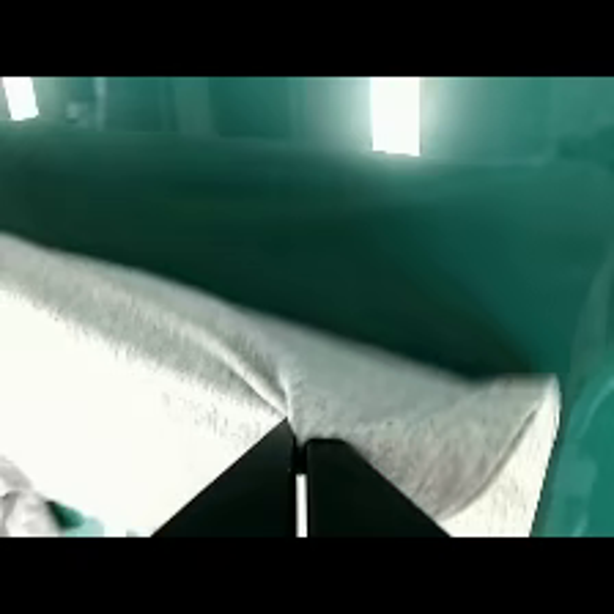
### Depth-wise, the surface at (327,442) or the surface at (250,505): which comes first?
surface at (250,505)

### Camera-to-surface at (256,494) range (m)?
0.118

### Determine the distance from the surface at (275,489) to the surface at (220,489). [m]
0.011

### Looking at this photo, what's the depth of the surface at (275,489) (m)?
0.123

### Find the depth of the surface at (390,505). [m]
0.113

